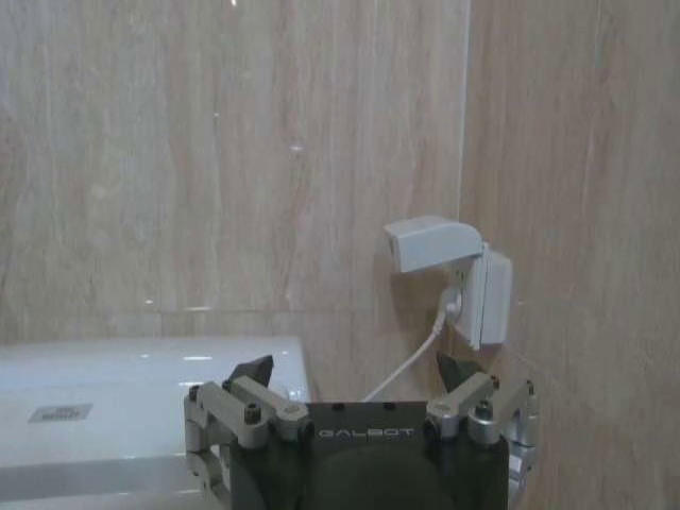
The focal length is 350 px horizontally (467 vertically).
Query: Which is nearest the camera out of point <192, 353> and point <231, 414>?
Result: point <231, 414>
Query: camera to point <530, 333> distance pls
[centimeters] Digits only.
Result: 42.9
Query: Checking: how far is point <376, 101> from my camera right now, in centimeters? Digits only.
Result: 50.7
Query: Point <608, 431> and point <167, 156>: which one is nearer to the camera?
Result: point <608, 431>
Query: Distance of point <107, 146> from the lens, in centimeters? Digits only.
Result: 48.2
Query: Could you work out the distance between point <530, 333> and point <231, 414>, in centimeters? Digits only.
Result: 40.7
